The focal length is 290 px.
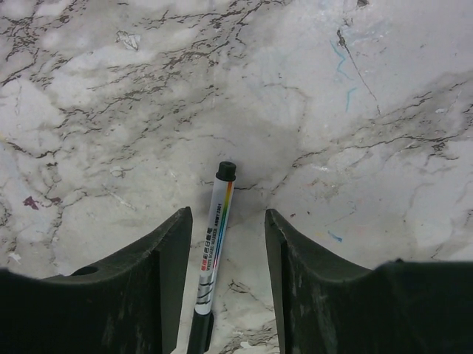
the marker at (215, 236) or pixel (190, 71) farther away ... The marker at (215, 236)
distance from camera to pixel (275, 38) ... 132mm
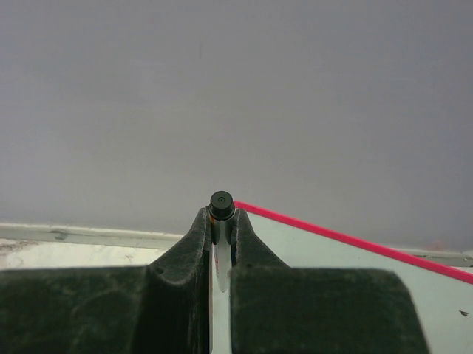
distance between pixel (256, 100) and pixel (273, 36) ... 85mm
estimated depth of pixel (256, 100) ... 404mm
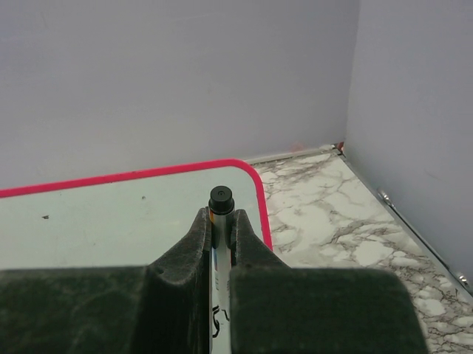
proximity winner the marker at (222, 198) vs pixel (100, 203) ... The marker at (222, 198)
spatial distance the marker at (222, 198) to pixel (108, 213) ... 121mm
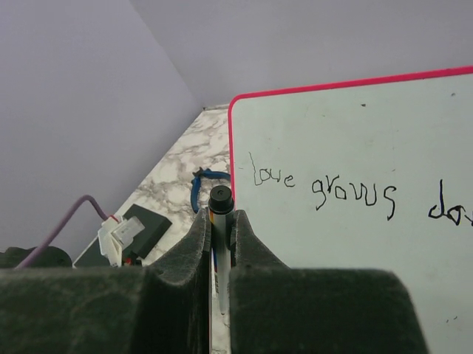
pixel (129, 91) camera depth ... 856mm
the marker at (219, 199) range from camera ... 111mm
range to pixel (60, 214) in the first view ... 175mm
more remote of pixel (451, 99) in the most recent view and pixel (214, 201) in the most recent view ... Pixel (451, 99) in the most recent view
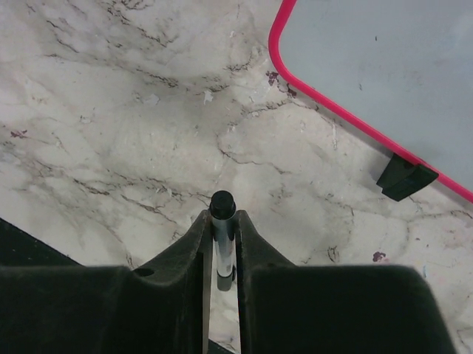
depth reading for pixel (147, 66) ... 202mm
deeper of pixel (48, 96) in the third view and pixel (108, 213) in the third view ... Pixel (48, 96) in the third view
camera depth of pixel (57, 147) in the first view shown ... 160mm
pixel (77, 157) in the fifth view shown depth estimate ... 222mm
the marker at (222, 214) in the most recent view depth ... 120mm
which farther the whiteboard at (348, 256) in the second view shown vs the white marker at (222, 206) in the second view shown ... The whiteboard
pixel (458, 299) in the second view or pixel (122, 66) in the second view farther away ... Pixel (122, 66) in the second view
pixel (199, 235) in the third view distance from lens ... 110mm
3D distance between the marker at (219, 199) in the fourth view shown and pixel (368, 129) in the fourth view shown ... 221mm
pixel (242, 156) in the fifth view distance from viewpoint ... 209mm
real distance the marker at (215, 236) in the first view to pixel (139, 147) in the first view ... 65mm
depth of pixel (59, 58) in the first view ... 142mm
